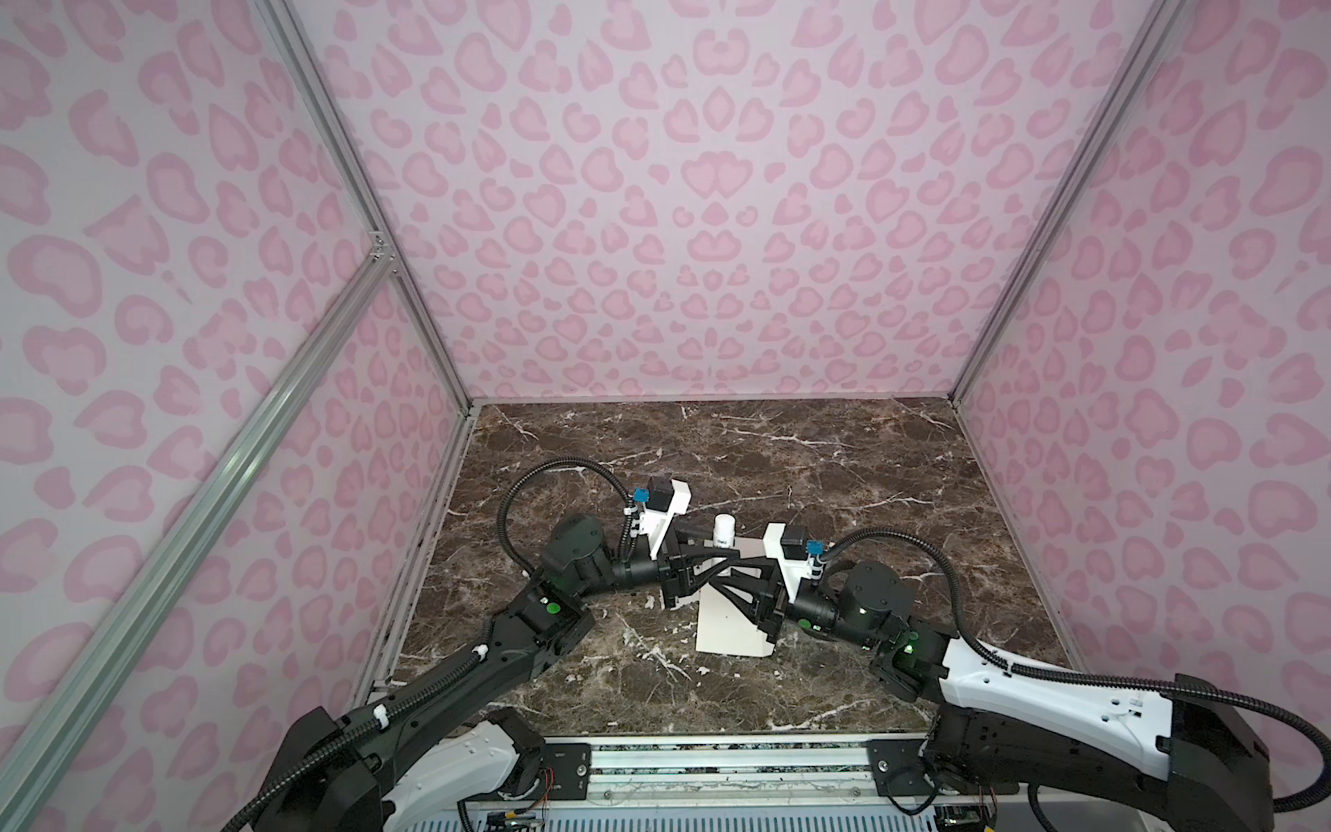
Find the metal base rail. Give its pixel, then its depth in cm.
(810, 768), 76.2 cm
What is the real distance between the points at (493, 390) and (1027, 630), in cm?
119.4
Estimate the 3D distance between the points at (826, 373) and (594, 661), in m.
0.81
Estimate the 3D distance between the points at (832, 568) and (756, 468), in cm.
49.3
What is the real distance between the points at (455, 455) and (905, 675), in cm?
99.4
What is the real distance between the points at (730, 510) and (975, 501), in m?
0.49
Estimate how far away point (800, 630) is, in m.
0.88
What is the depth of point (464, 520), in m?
1.03
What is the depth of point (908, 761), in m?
0.75
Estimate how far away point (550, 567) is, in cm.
55.5
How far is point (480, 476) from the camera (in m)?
1.10
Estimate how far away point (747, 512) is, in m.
1.03
